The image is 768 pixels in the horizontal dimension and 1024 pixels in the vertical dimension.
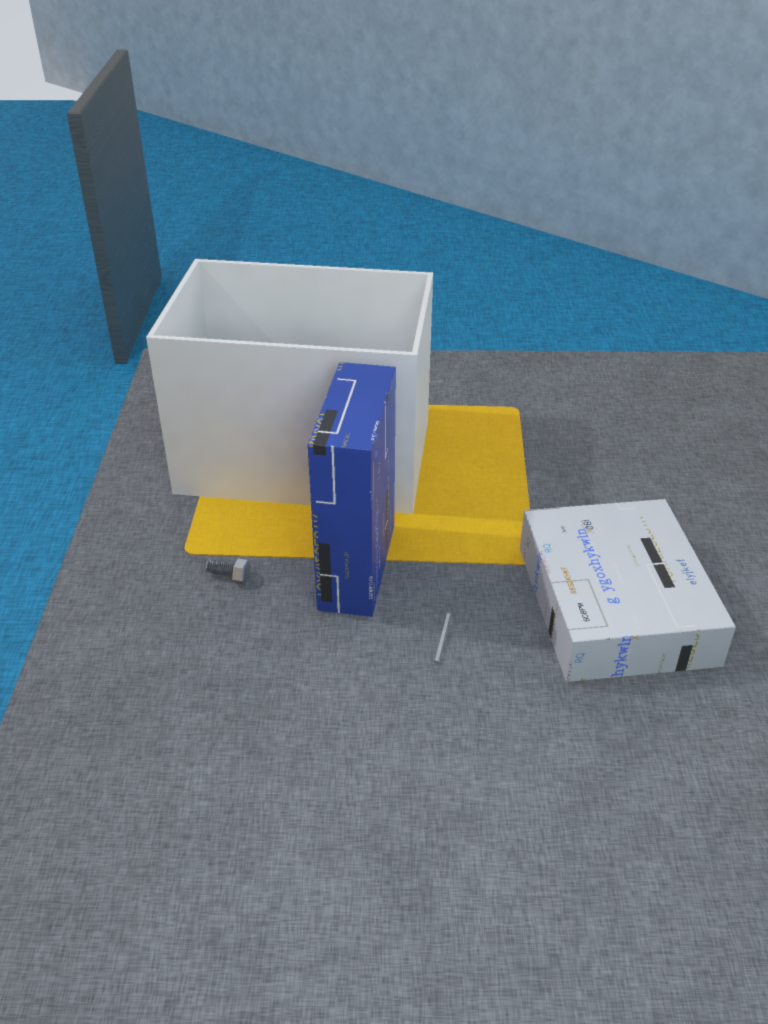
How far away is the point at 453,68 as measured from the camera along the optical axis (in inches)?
153.23

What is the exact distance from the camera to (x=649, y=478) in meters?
1.272

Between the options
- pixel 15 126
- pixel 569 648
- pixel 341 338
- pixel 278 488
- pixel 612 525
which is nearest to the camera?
pixel 569 648

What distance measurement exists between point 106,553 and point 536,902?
62.2 centimetres

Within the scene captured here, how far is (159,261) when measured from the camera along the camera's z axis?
3.644 meters

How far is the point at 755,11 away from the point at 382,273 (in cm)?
255.4

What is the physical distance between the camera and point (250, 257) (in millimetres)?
3817

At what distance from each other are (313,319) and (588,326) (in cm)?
229.3

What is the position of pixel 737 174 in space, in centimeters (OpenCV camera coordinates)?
(120.4, -115.0, 340.9)

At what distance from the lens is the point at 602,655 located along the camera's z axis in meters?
0.988

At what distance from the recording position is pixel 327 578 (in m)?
1.051

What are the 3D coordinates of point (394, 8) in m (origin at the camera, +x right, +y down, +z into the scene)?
(0.041, -1.974, 3.923)

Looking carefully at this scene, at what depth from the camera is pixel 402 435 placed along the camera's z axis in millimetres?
1144

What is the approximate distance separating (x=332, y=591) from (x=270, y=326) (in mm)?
413

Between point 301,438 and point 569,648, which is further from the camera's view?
point 301,438

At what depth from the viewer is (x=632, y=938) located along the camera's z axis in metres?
0.801

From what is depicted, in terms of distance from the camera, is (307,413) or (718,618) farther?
(307,413)
